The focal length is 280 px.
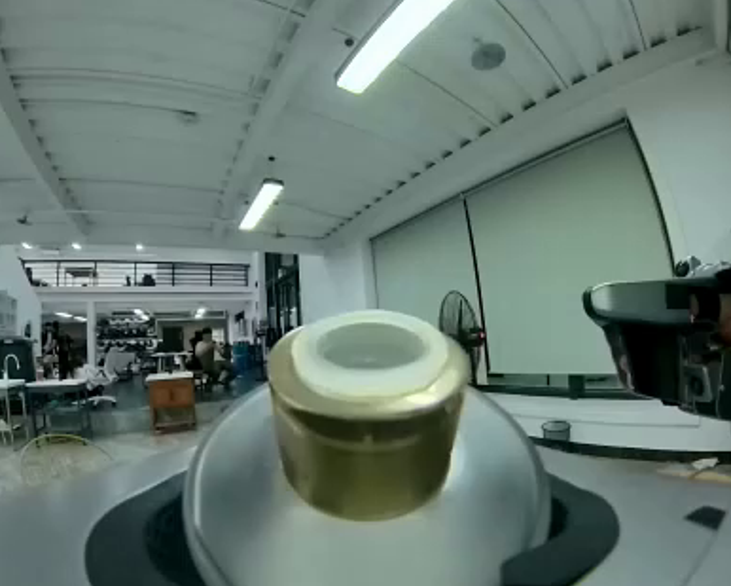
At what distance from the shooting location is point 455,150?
2867mm

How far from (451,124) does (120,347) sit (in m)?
8.240

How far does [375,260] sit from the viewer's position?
14.855 ft

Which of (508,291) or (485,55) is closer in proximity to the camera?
(485,55)

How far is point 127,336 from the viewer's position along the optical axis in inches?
229.55

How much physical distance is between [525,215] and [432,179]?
3.736 ft

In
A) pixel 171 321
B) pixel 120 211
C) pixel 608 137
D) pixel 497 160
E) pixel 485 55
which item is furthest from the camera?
pixel 171 321

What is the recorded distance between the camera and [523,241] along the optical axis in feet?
8.589

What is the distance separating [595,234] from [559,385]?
1.470m

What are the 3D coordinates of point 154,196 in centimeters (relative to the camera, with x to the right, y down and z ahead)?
(-258.9, -120.3, 295.5)

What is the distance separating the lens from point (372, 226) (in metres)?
4.173

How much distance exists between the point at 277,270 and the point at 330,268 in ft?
6.276

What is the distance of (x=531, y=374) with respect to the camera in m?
2.532

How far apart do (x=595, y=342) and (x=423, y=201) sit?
2377 millimetres

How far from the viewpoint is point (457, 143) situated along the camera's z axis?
2730 millimetres

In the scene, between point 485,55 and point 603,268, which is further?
point 603,268

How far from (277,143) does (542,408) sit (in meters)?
3.484

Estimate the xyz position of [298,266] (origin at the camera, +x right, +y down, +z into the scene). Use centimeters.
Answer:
(-151.5, -60.2, 634.6)

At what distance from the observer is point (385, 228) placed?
4081mm

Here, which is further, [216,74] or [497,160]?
[497,160]

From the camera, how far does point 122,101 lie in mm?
1515

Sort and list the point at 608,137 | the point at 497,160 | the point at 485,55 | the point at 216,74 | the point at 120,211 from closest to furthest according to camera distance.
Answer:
the point at 485,55
the point at 216,74
the point at 608,137
the point at 497,160
the point at 120,211

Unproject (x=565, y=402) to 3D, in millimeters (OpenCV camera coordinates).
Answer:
(1823, 994, 2215)
